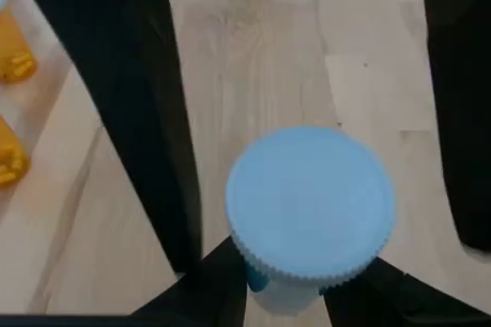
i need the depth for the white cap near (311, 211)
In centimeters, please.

Depth: 5.1 centimeters.

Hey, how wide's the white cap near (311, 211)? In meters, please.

I'd put it at 0.025 meters.

